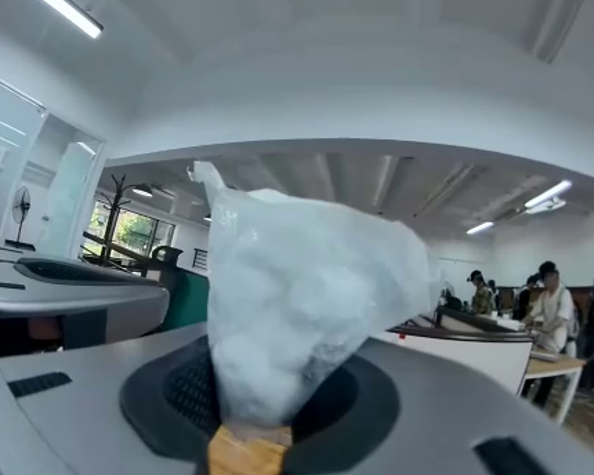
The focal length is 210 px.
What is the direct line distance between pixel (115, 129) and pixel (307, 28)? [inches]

Somewhere around 114.2 inches.

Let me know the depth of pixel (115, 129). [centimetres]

208.7 centimetres or so.

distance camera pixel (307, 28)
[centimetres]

161.0 centimetres from the camera.

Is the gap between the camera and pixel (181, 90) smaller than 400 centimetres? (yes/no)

yes

